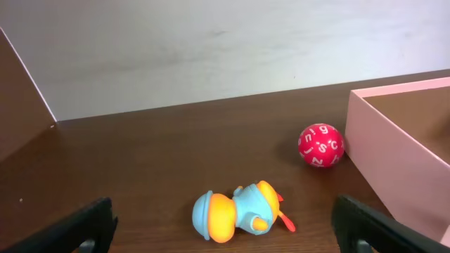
To end up at the red numbered ball at (320, 140), should the duck toy at (249, 211) be nudged left or right? -> right
Would the fingertips stop short of the red numbered ball at (320, 140) with the gripper advancing 3 inches? Answer yes or no. -> Yes
Is the red numbered ball at (320, 140) located up or down from the duck toy at (249, 211), as seen in the picture? -> up
